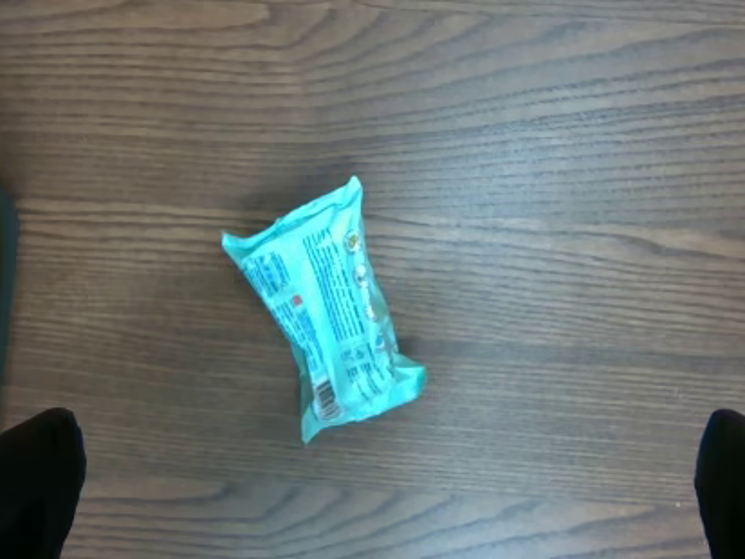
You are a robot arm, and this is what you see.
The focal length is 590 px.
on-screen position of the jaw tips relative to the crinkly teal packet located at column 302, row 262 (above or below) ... below
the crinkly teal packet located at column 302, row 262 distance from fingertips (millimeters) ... 227
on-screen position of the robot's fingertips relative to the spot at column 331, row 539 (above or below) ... above
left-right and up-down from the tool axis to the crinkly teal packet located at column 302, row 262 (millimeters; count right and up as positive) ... -42, -80
